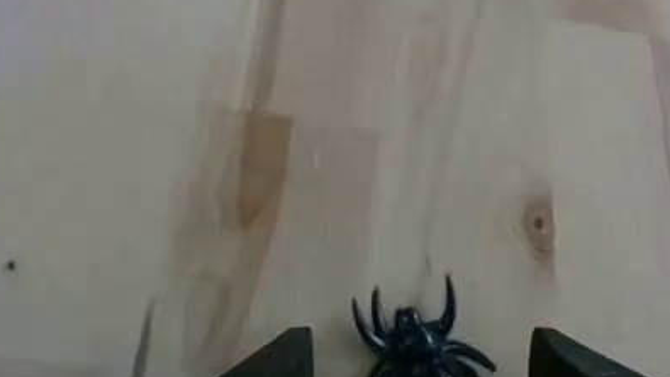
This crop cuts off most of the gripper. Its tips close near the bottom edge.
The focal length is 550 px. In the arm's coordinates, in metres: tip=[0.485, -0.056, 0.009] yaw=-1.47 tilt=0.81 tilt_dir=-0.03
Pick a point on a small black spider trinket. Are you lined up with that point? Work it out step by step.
Small black spider trinket: pixel (419, 372)
Going straight down, the gripper lands at: (428, 363)
Error right in the image ≈ -0.001 m
Error up in the image ≈ -0.002 m
Image right, in the arm's axes = (cos(yaw), sin(yaw)) = (cos(-1.47), sin(-1.47)) = (0.101, -0.995)
Image up, in the arm's axes = (-sin(yaw), cos(yaw)) = (0.995, 0.101)
Move = error right * image right + error up * image up = -0.001 * (0.101, -0.995) + (-0.002) * (0.995, 0.101) = (-0.002, 0.001) m
Target = tip + move = (0.485, -0.056) + (-0.002, 0.001) = (0.483, -0.055) m
Length of the move = sqrt((-0.002)^2 + 0.001^2) = 0.002 m
Lined up (within 0.02 m)? 0.002 < 0.02, so yes
